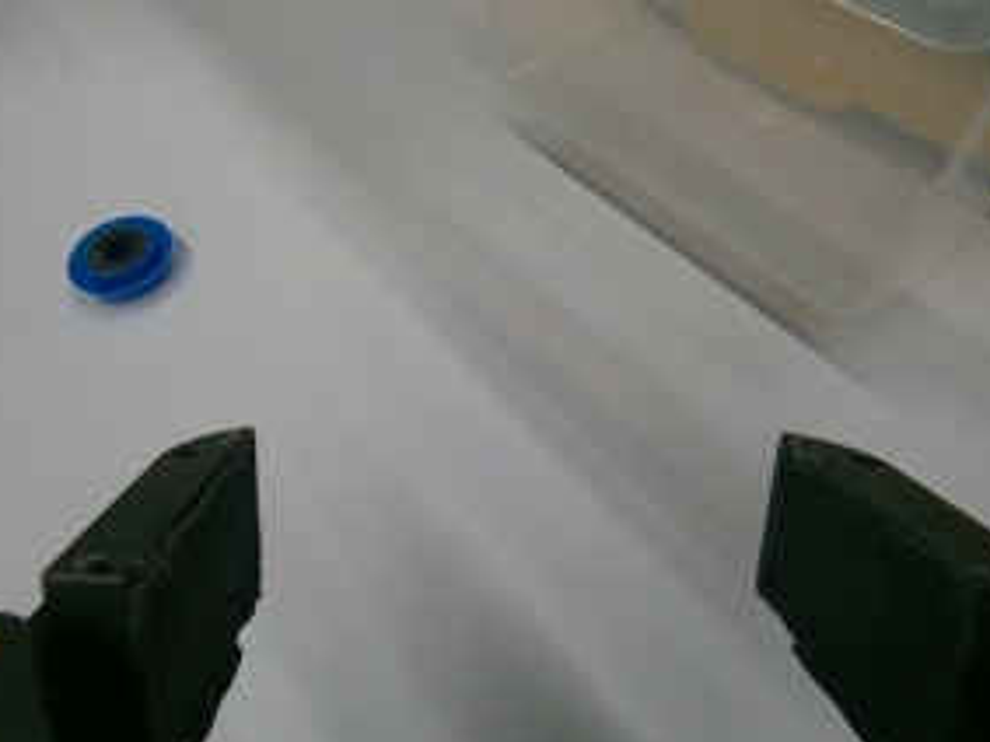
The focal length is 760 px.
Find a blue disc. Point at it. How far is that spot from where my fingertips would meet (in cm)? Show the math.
Where the fingertips would meet: pixel (496, 464), depth ~ 11.2 cm
Blue disc: pixel (124, 250), depth ~ 21.4 cm
Ahead = object depth - fingertip depth = 21.4 - 11.2 = 10.2 cm
Right of the fingertips ~ -9.7 cm
Down from the fingertips ~ -5.4 cm
Straight-line distance = sqrt(ahead**2 + right**2 + down**2) = sqrt(10.2**2 + (-9.7)**2 + (-5.4)**2) = 15.1 cm
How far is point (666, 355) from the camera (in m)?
0.183
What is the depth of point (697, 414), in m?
0.173
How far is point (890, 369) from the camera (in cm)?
17.5
